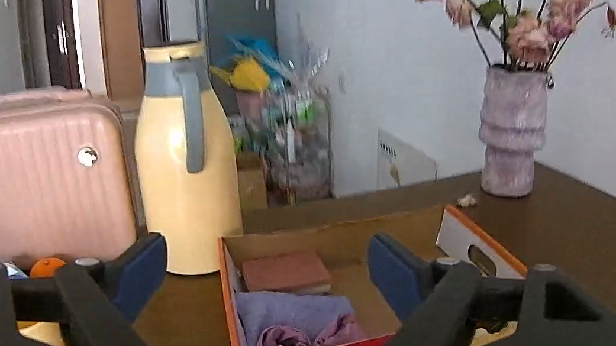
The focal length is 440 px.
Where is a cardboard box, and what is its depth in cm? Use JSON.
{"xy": [441, 230], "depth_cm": 60.8}
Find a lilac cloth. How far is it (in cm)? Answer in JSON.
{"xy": [309, 313], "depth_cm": 45.5}
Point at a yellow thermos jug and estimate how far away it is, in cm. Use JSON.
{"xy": [187, 177], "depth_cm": 55.6}
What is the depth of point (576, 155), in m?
0.804
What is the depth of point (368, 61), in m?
1.834
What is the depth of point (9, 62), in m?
2.802
